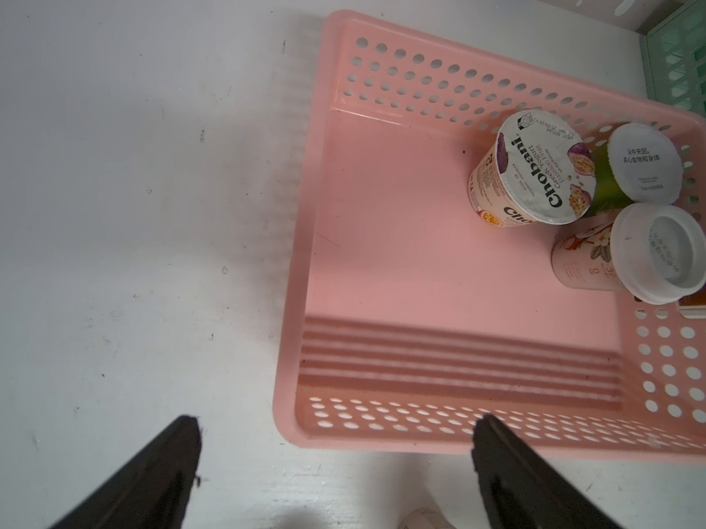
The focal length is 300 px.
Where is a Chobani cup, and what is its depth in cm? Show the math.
Pixel: (532, 180)
Edge pixels: (528, 111), (533, 222)
Size in pixels = sqrt((533 - 528)**2 + (222 - 111)**2) = 111 px
Actual size ~ 9.2 cm
Depth = focal length * actual size / size in pixels = 300 * 9.2 / 111 = 24.9 cm
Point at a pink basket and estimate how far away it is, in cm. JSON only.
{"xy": [437, 329], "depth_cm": 25.7}
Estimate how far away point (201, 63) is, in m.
0.265
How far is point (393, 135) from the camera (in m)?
0.283
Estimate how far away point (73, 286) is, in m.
0.214
